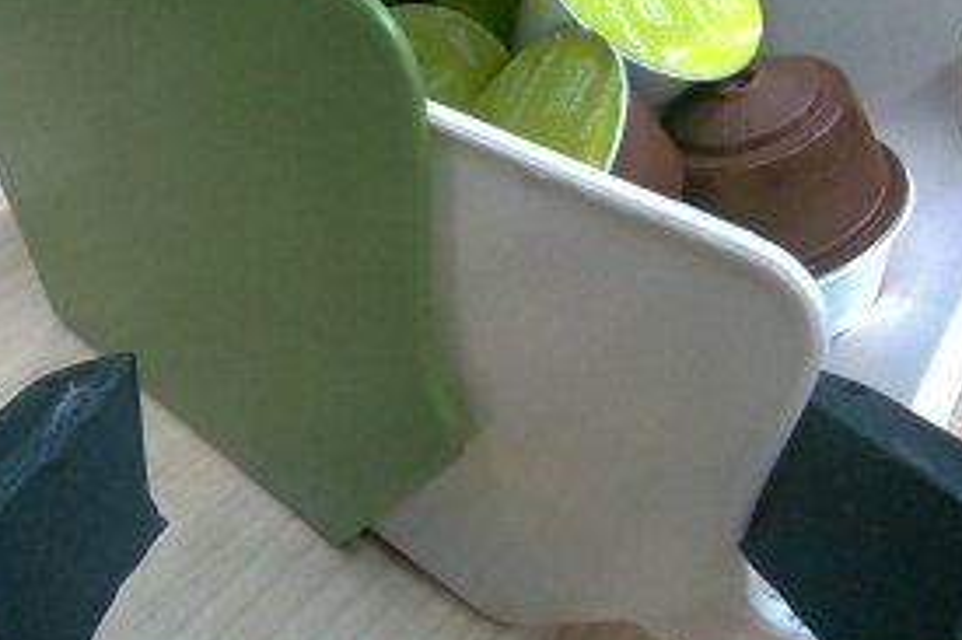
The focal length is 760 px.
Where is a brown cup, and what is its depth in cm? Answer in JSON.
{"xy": [795, 176], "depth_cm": 13.9}
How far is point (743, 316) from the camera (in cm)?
6.9
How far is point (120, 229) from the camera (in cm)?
15.9
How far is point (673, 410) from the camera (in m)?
0.081
